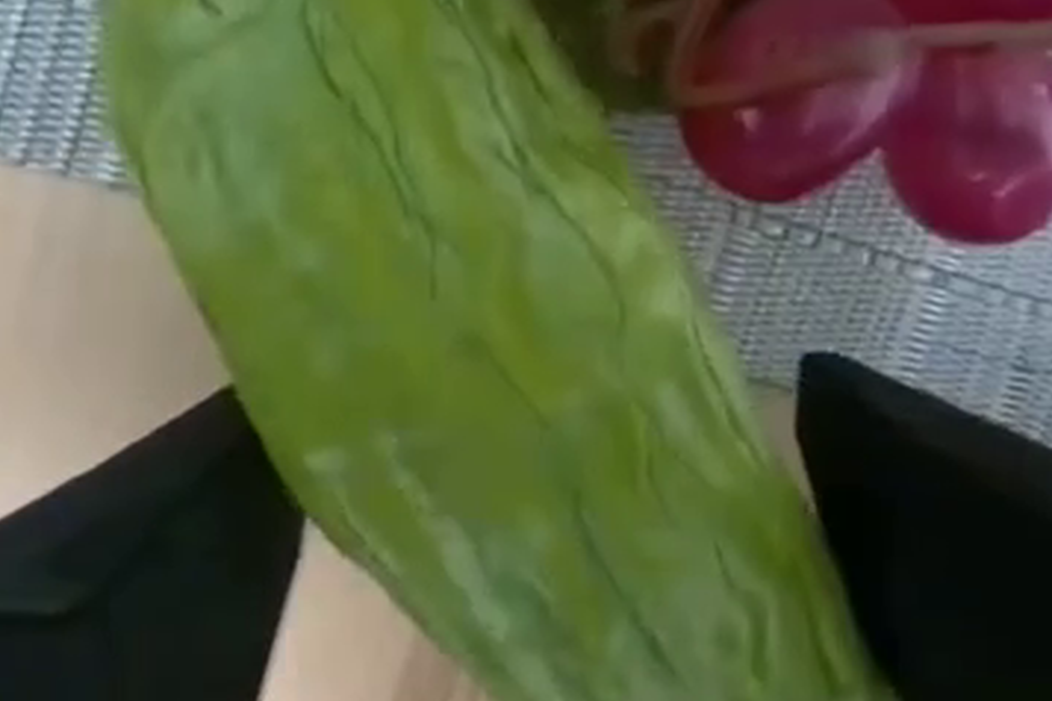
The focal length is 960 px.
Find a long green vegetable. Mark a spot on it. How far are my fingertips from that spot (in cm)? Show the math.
Where the fingertips would meet: at (571, 386), depth ≈ 10.9 cm
Long green vegetable: at (425, 304), depth ≈ 7.3 cm
Ahead = object depth - fingertip depth = 7.3 - 10.9 = -3.6 cm
Right of the fingertips ≈ -1.5 cm
Down from the fingertips ≈ -1.2 cm
Distance = √(ahead² + right² + down²) = √((-3.6)² + (-1.5)² + (-1.2)²) = 4.1 cm
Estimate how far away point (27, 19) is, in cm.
9.8
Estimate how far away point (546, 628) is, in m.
0.077
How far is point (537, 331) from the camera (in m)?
0.073
